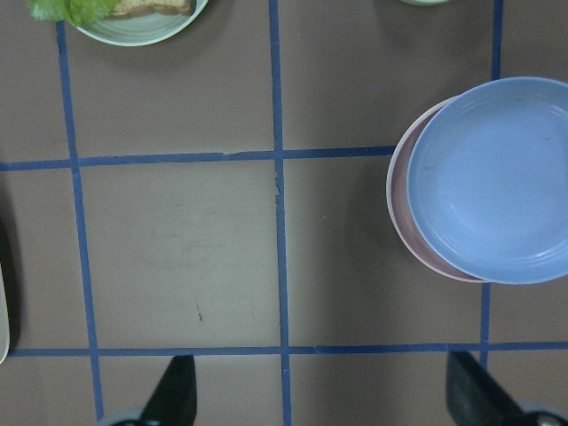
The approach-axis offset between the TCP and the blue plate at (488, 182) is 27.8 cm.
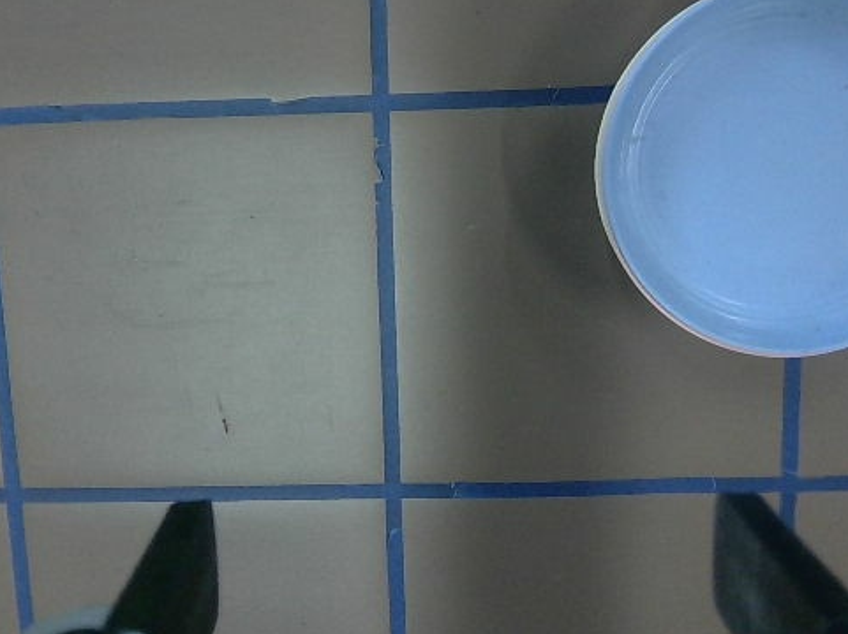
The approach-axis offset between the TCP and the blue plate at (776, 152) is 31.5 cm.
